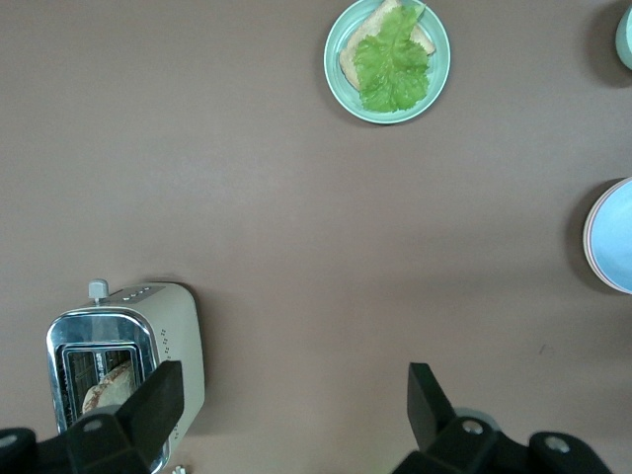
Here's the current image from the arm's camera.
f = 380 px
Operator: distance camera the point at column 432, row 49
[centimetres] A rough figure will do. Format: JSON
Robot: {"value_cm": 59}
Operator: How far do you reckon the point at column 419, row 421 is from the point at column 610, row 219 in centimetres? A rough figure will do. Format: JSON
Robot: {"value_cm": 66}
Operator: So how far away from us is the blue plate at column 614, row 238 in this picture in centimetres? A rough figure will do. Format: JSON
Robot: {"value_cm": 63}
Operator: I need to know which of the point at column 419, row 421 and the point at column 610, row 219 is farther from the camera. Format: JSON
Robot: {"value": "point at column 610, row 219"}
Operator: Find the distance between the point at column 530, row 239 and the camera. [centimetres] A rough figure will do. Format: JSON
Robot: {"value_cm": 65}
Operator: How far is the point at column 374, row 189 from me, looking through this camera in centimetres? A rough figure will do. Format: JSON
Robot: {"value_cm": 64}
